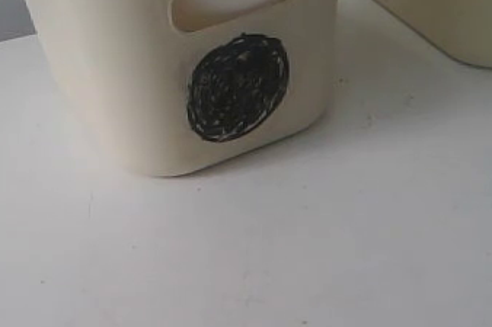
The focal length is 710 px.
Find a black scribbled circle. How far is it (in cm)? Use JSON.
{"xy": [237, 85], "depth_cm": 42.0}
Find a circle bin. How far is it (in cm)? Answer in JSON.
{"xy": [189, 44], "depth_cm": 39.1}
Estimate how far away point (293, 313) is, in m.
0.341
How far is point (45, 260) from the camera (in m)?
0.406
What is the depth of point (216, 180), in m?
0.444
